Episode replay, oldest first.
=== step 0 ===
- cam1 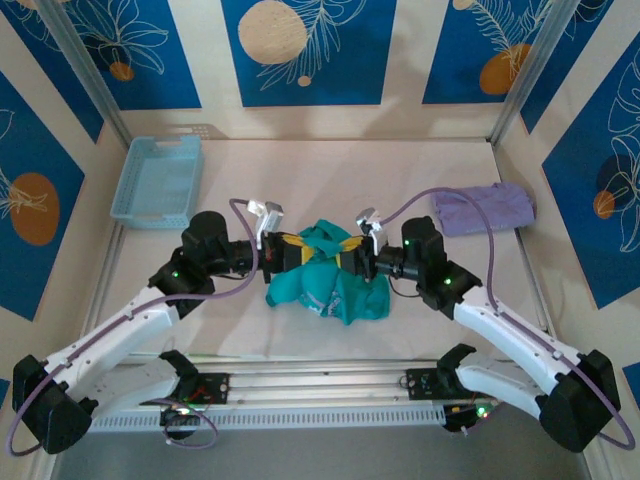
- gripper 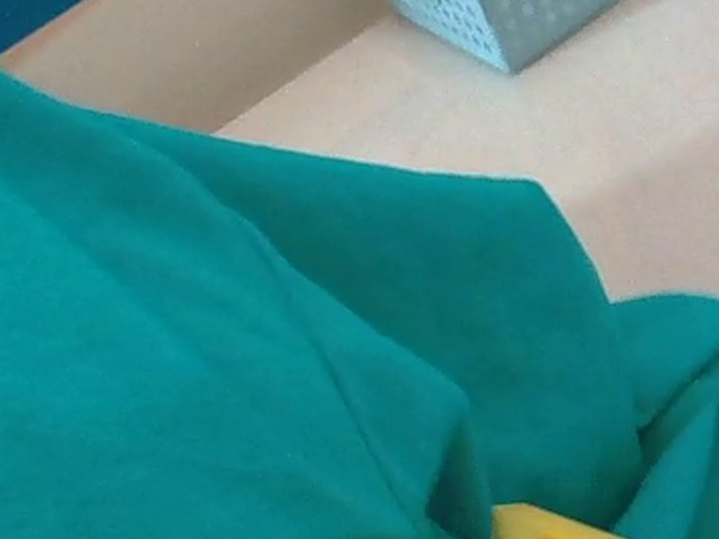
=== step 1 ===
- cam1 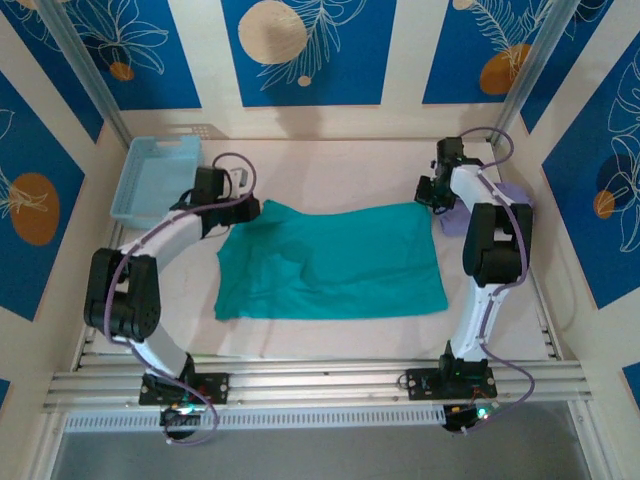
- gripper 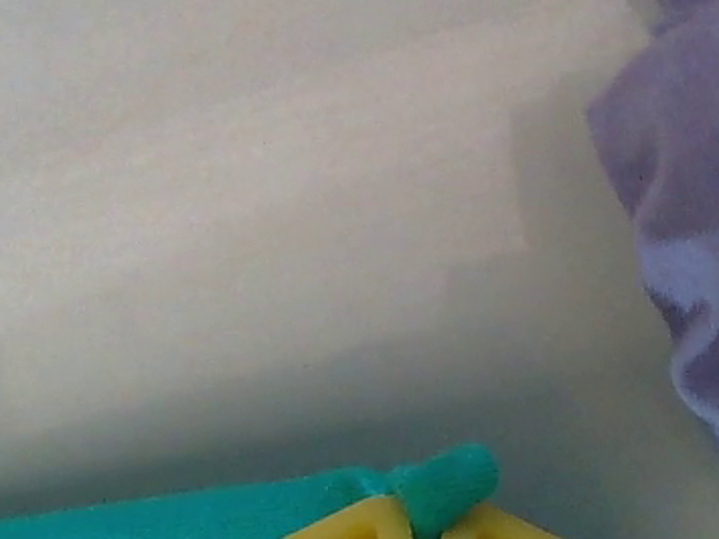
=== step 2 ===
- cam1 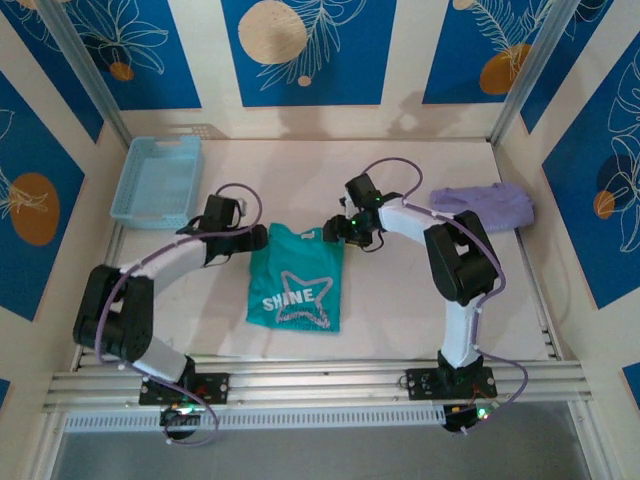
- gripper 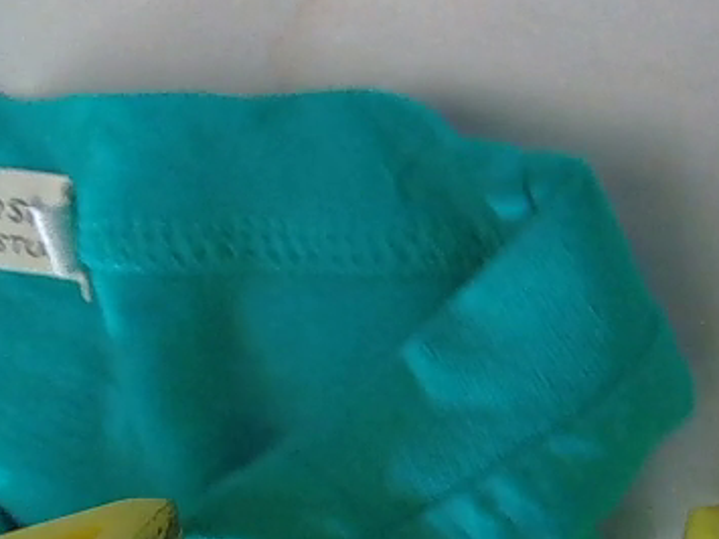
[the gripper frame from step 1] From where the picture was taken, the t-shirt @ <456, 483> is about 8.9cm away.
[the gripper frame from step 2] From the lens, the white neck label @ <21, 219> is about 12.8cm away.
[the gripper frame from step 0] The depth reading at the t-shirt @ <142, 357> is 6.9cm.
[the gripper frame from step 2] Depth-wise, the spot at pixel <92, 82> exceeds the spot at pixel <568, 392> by 5.1cm.
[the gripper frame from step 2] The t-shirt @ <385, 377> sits 9.5cm from the camera.
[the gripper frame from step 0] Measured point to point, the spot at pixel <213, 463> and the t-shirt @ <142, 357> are 1.1cm apart.
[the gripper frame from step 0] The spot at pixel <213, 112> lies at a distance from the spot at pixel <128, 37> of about 10.1cm.
